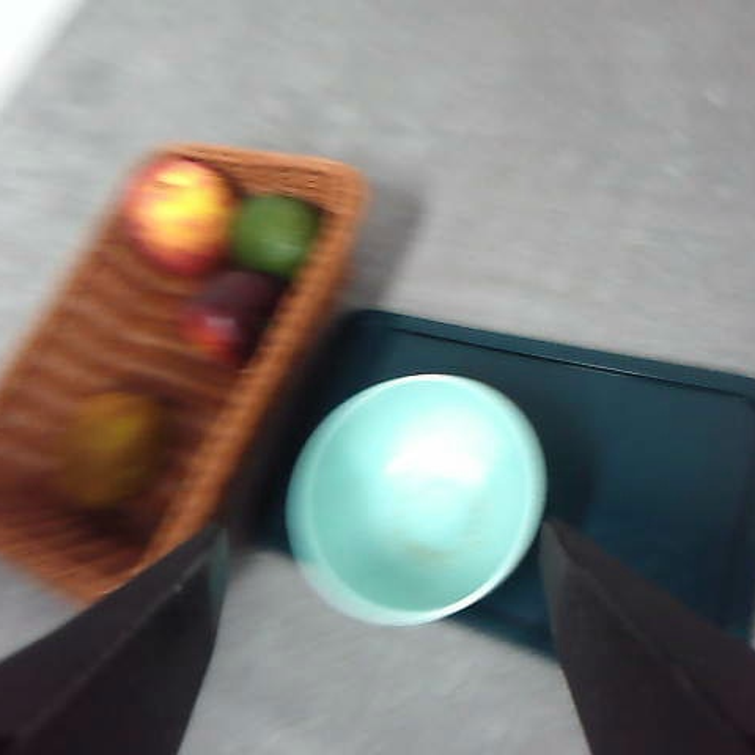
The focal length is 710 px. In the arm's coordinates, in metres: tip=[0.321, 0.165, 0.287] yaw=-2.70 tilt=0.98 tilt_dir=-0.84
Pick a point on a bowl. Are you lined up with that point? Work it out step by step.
Bowl: at (417, 497)
Going straight down, the gripper lands at: (592, 713)
Offset right in the image ≈ -0.078 m
Offset up in the image ≈ 0.109 m
Image right, in the arm's axes = (cos(yaw), sin(yaw)) = (cos(-2.70), sin(-2.70)) = (-0.904, -0.427)
Image up, in the arm's axes = (-sin(yaw), cos(yaw)) = (0.427, -0.904)
Move = offset right * image right + offset up * image up = -0.078 * (-0.904, -0.427) + 0.109 * (0.427, -0.904) = (0.117, -0.065) m
Goal = tip + move = (0.321, 0.165) + (0.117, -0.065) = (0.438, 0.100) m
Distance to move = sqrt(0.117^2 + (-0.065)^2) = 0.134 m
Lined up (within 0.02 m)? 0.134 >= 0.02, so no
